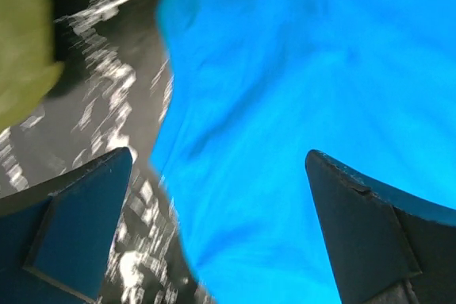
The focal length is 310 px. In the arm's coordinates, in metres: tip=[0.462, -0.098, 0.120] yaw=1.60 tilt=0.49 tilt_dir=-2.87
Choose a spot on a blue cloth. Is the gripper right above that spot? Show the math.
Blue cloth: pixel (322, 37)
Going straight down, the gripper lands at: (237, 89)
Gap right in the image ≈ 0.060 m
Gap up in the image ≈ 0.043 m
Image right, in the arm's axes = (cos(yaw), sin(yaw)) = (cos(1.60), sin(1.60)) = (-0.029, 1.000)
Image up, in the arm's axes = (-sin(yaw), cos(yaw)) = (-1.000, -0.029)
Move = gap right × image right + gap up × image up = 0.060 × (-0.029, 1.000) + 0.043 × (-1.000, -0.029) = (-0.045, 0.059) m
New position = tip + move = (0.462, -0.098) + (-0.045, 0.059) = (0.417, -0.039) m
Length of the move = √((-0.045)² + 0.059²) = 0.074 m
Lined up (within 0.02 m)? 0.074 ≥ 0.02, so no
